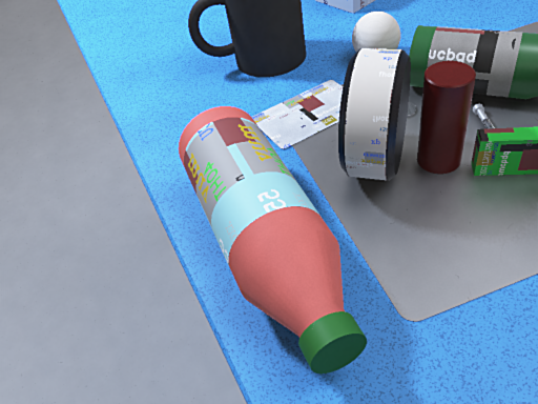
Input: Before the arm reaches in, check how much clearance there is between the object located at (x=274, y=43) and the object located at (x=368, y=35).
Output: ~45mm
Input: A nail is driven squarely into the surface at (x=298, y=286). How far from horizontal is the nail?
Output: ~62°
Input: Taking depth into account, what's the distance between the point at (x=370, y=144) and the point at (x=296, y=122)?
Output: ~120mm
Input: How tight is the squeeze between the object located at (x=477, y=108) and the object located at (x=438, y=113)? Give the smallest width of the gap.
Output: ~29mm
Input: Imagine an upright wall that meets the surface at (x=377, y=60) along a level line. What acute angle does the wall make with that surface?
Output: ~88°
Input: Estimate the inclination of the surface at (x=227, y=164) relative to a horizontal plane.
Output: ~16°
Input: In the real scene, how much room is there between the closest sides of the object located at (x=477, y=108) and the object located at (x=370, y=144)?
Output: ~59mm
